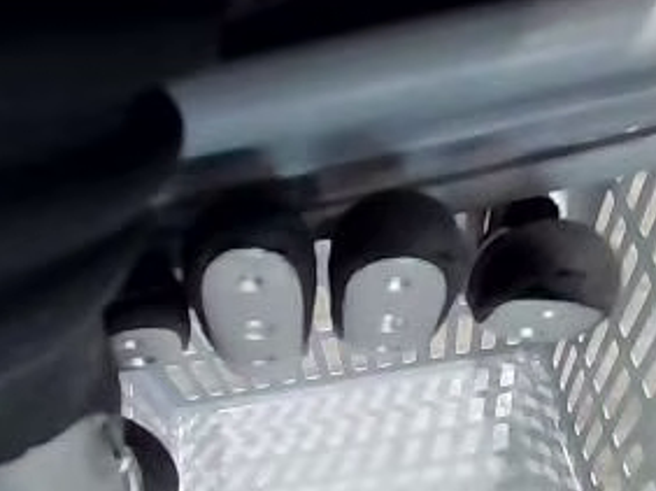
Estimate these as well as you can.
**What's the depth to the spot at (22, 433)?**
71 millimetres

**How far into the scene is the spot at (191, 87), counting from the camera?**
78 millimetres

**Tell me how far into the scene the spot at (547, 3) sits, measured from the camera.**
77 millimetres

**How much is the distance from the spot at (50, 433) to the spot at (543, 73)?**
65 millimetres

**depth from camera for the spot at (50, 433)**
74 millimetres

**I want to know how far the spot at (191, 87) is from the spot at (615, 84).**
43 millimetres

